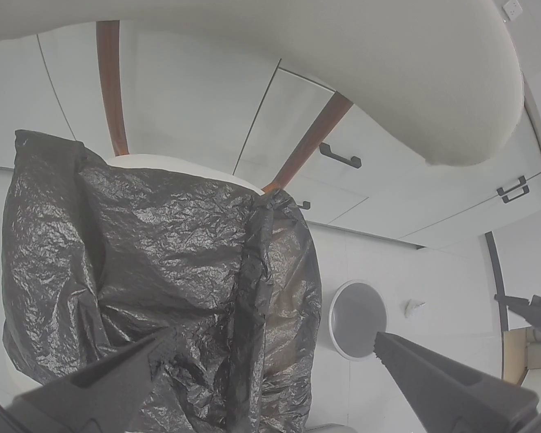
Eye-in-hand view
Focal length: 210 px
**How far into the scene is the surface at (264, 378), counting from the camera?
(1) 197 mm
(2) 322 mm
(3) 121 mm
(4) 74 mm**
1

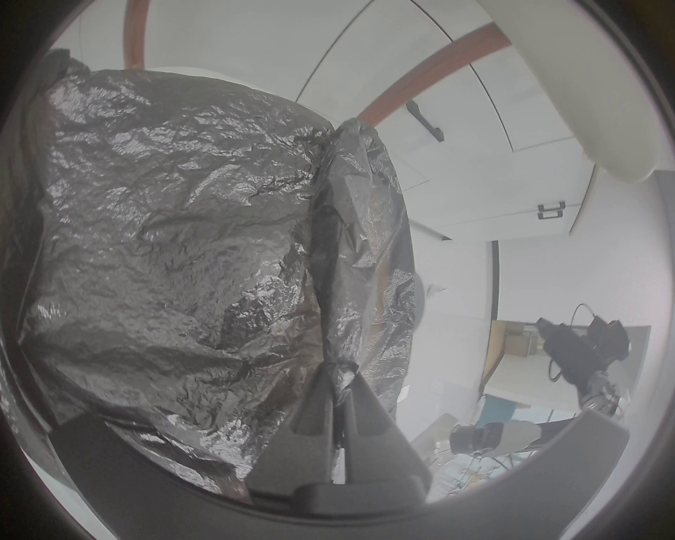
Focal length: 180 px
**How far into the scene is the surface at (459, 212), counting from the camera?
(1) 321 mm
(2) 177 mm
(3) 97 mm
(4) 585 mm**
4

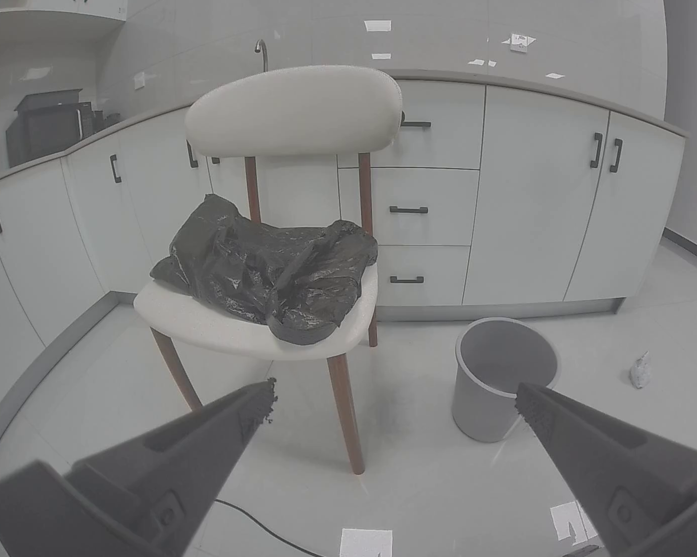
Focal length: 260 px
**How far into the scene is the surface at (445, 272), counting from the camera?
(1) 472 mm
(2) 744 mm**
2

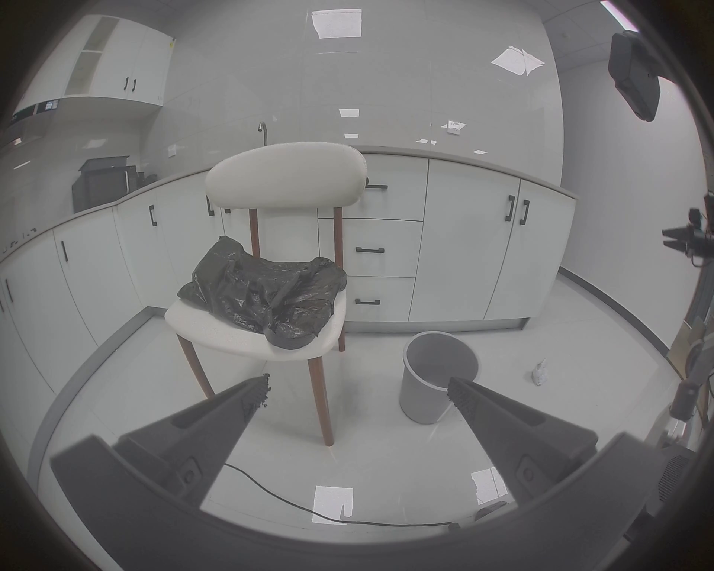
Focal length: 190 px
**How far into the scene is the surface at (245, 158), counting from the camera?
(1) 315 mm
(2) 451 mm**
2

